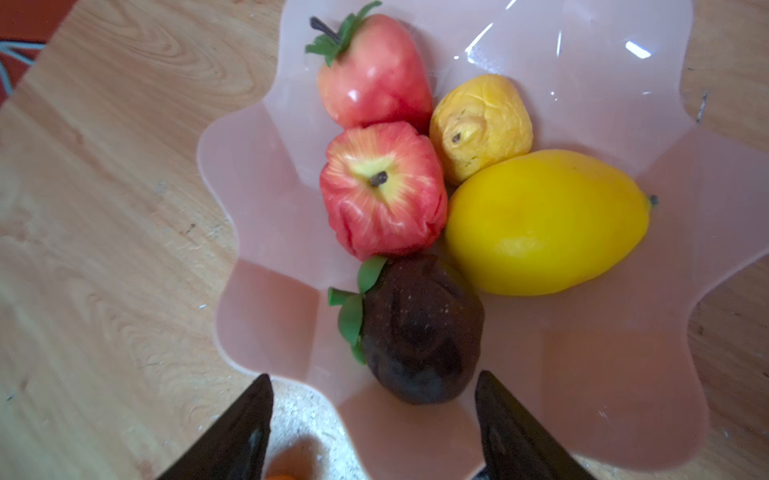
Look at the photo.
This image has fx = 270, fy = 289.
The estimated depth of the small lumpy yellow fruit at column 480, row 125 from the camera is 132 millimeters.
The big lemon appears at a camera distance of 110 millimeters.
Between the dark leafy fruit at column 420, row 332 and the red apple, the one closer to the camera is the dark leafy fruit.
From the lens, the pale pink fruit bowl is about 166 millimeters away.
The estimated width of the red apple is 59 millimeters.
